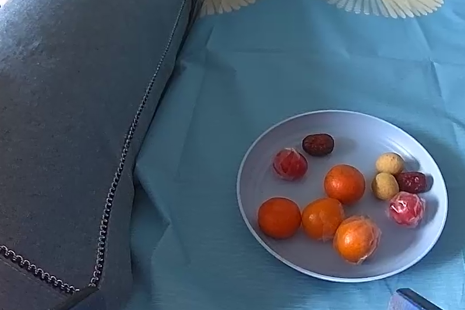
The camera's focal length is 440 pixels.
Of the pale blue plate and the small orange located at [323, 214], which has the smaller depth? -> the small orange
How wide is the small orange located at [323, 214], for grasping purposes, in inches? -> 1.4 inches
